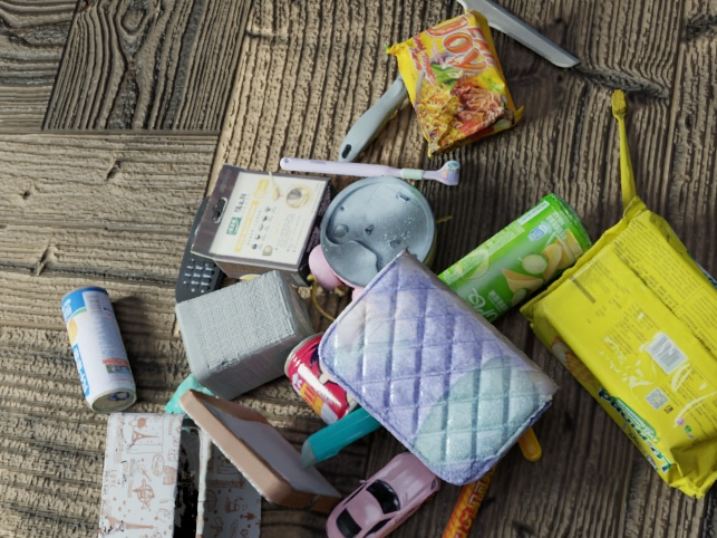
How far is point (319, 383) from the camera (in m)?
0.976
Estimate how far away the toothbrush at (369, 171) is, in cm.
107.1
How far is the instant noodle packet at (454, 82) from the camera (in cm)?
105.2
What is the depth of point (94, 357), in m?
1.087
